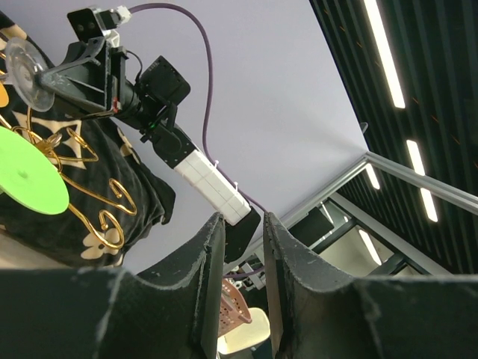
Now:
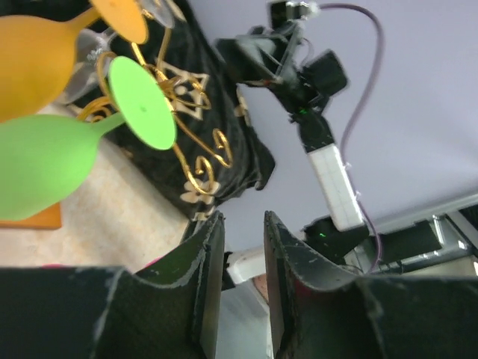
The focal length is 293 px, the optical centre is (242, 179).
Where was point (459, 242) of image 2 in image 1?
[345, 218]
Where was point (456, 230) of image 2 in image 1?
[339, 208]
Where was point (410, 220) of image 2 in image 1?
[305, 211]
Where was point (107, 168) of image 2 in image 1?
out of view
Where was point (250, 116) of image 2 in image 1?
[138, 153]
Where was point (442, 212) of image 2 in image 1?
[326, 197]
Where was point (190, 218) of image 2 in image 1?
hidden
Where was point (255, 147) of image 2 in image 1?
[151, 182]
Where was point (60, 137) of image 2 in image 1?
out of view
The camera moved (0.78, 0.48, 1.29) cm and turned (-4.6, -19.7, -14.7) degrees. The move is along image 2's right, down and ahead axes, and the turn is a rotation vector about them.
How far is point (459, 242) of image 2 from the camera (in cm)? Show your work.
Match in image 1: (345, 218)
Lens distortion: small
Corrected for the turn = (345, 218) rotated by (4.6, 19.7, 14.7) degrees = (462, 244)
Shift in x = 462 - 459 = 3 px, too small to triangulate
Estimated depth: about 406.2 cm
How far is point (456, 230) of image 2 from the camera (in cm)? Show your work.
Match in image 1: (339, 208)
Lens distortion: small
Corrected for the turn = (339, 208) rotated by (4.6, 19.7, 14.7) degrees = (458, 230)
Shift in x = 458 - 456 = 2 px, too small to triangulate
Estimated depth: about 424.9 cm
